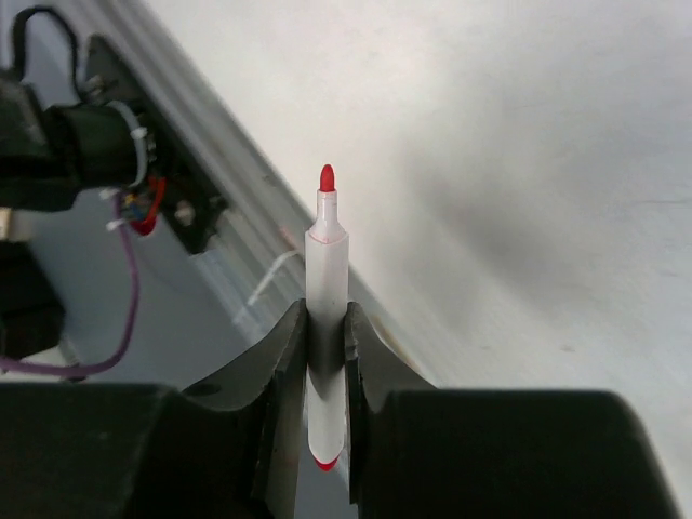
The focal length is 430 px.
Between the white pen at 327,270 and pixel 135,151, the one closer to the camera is the white pen at 327,270.
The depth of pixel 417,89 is 193 mm.
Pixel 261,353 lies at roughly 98 mm from the camera.
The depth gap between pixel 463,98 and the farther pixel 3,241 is 459 mm.
